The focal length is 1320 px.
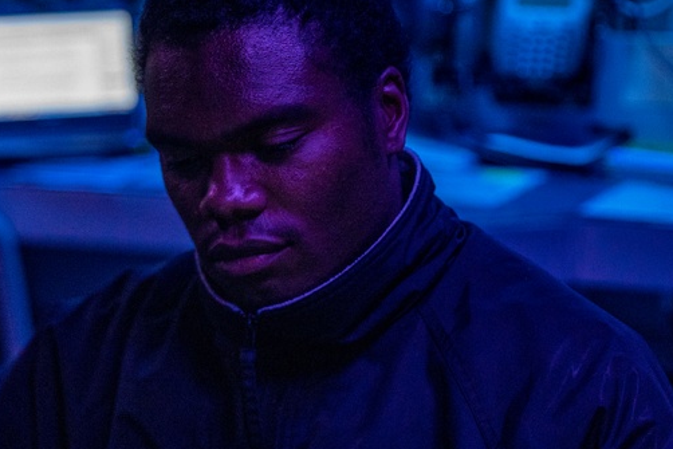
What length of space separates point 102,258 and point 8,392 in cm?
167

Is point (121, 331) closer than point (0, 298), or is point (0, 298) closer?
point (121, 331)

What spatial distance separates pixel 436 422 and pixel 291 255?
0.56ft

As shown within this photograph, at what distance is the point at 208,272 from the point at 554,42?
6.02ft

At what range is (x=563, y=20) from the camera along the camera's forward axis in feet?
9.04

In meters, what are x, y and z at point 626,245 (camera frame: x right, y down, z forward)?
(0.49, 0.04, 2.31)

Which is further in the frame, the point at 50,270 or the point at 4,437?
the point at 50,270

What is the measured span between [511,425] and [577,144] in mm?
1781

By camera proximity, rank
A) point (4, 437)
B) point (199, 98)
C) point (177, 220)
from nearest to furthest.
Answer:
point (199, 98), point (4, 437), point (177, 220)

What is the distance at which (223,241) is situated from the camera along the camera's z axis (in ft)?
3.30

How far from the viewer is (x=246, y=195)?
3.22ft

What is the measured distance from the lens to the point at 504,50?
9.25 ft

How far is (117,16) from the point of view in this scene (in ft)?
9.79

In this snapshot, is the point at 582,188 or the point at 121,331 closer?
the point at 121,331

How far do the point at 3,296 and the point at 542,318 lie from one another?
1.06 metres

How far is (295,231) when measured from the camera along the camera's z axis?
1.02 m

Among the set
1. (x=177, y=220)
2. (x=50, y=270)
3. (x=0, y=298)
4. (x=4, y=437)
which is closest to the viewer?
(x=4, y=437)

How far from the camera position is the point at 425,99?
3069mm

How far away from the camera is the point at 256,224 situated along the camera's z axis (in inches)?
39.4

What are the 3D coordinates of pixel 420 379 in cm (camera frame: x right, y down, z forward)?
(7, 12, 104)

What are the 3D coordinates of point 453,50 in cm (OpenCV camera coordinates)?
(25, -38, 293)

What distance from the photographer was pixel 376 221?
1.07 metres

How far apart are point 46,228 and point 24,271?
1.44ft
